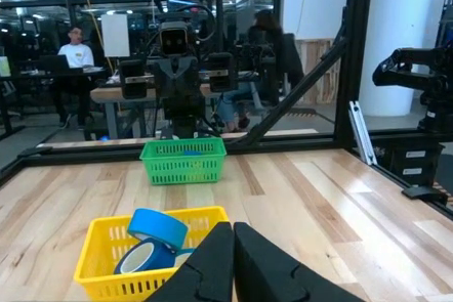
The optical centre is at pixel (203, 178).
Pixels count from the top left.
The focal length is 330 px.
**Question:** Assuming the axes x right, y down, z forward, what is the location of the tape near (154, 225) in centimetres relative to the camera?
**Answer:** (-4.8, 4.7, 32.9)

